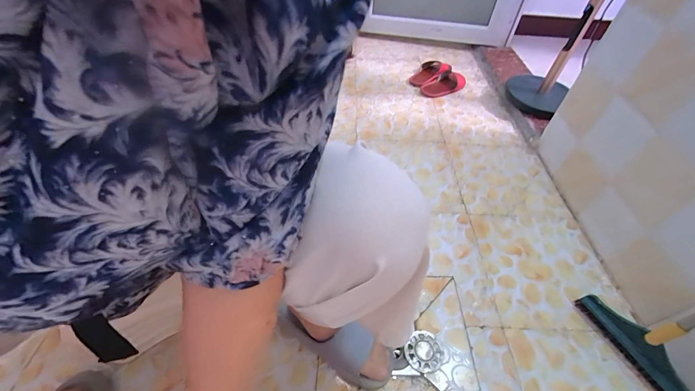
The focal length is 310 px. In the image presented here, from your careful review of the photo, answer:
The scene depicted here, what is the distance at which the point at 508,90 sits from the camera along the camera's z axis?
113.7 centimetres

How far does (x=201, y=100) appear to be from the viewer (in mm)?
124

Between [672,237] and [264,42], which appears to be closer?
[264,42]

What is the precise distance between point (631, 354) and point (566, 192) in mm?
416

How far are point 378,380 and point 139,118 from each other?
59.5 centimetres

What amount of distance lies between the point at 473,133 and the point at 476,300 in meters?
0.590

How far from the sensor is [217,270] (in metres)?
0.213

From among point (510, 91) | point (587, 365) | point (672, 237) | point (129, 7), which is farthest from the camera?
point (510, 91)

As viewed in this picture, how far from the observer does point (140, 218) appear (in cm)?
15.4

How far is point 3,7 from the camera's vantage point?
0.327 ft

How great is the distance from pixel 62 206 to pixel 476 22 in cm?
136.6

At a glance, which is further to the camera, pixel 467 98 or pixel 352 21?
pixel 467 98

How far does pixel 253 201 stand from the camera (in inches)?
7.08

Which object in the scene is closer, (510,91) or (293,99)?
(293,99)

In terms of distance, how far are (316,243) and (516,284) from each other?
2.196ft

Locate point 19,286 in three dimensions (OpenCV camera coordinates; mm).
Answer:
(-149, 41, 141)

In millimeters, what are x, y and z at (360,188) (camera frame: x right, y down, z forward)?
(11, -5, 243)

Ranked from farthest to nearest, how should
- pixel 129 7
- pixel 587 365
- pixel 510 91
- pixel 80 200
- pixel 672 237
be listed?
pixel 510 91 → pixel 672 237 → pixel 587 365 → pixel 80 200 → pixel 129 7

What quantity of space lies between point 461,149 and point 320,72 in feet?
3.170

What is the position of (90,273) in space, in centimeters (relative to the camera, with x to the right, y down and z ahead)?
(-13.2, 4.0, 15.9)

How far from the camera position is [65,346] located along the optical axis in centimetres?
57.2

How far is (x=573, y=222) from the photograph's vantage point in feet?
2.873

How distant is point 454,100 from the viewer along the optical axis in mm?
1164
